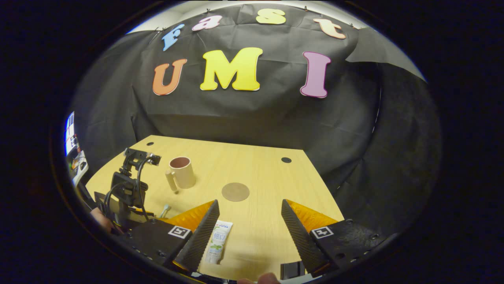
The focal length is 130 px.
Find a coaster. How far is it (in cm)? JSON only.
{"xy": [235, 189], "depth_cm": 41.5}
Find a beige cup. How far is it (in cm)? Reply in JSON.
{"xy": [181, 172], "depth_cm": 35.9}
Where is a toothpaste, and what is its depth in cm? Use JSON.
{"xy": [223, 226], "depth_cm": 27.2}
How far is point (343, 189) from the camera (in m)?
0.822
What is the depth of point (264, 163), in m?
0.589
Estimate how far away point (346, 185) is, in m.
0.797
